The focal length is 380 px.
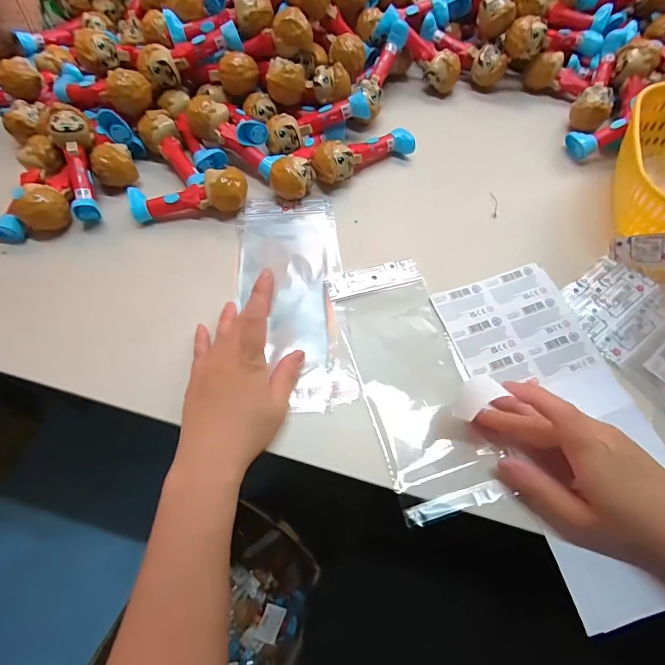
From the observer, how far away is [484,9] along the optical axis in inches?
18.94

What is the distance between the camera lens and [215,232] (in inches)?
16.84

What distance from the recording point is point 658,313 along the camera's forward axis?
371 millimetres

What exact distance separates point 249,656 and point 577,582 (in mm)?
735

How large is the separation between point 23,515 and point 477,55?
147.8cm

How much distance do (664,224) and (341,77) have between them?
0.370 m

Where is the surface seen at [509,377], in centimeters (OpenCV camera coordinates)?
(16.2, 4.2, 34.6)

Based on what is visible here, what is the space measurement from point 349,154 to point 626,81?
0.361 meters

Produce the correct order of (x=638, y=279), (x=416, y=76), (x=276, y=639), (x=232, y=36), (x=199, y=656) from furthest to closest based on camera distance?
(x=276, y=639), (x=416, y=76), (x=232, y=36), (x=638, y=279), (x=199, y=656)

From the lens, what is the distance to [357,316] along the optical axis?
1.216 ft

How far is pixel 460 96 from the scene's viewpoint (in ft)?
1.721

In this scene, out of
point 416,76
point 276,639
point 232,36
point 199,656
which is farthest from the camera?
point 276,639

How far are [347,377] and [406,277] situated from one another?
12.7 centimetres

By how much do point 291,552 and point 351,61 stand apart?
2.797 feet

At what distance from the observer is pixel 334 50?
45.9 centimetres

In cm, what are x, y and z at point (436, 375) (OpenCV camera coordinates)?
(9.5, 3.9, 34.2)

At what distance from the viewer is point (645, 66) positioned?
1.471 feet

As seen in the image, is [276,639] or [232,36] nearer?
[232,36]

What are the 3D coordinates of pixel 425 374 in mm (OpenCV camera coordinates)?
(85, 38, 343)

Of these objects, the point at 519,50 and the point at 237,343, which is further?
the point at 519,50

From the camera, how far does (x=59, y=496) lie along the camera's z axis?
1.104 metres

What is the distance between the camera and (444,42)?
51.4 centimetres

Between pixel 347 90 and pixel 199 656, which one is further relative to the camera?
pixel 347 90
